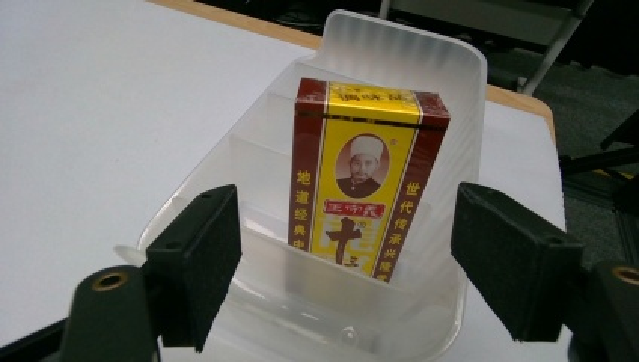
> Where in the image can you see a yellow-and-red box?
<362, 181>
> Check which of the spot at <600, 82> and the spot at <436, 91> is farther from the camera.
the spot at <600, 82>
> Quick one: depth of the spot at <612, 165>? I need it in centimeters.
111.5 cm
